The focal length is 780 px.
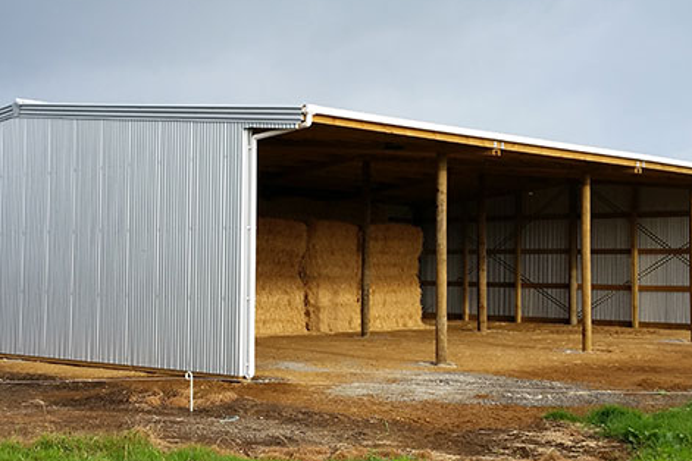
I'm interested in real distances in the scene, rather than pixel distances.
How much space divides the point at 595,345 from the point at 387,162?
734 centimetres

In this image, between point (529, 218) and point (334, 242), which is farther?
point (529, 218)

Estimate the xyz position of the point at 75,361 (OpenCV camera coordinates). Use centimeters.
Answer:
(-515, 251, 1466)

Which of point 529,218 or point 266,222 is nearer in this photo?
point 266,222

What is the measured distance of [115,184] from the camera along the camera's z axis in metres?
14.3

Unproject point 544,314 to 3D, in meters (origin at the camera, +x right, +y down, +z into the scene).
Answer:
(7.47, 3.19, 29.95)

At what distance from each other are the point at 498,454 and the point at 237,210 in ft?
21.6

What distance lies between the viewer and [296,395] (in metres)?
11.3

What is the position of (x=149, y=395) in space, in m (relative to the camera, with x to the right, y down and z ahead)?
(-2.74, 2.30, 10.76)

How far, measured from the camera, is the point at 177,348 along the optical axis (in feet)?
43.4

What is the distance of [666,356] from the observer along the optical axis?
18335mm

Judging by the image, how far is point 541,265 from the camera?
30157 millimetres

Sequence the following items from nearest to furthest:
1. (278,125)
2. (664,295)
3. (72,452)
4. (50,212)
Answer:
(72,452) < (278,125) < (50,212) < (664,295)

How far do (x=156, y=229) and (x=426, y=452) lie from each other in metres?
7.77

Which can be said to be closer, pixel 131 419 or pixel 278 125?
pixel 131 419

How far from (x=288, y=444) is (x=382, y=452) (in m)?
1.01

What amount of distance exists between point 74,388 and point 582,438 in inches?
292

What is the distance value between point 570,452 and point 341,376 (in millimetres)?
6310

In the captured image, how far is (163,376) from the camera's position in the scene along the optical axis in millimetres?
13219

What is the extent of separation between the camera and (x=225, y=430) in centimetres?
844

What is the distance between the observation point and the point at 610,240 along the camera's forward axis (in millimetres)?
28519

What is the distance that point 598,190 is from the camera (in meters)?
28.6

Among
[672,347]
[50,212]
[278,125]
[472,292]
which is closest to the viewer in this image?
[278,125]
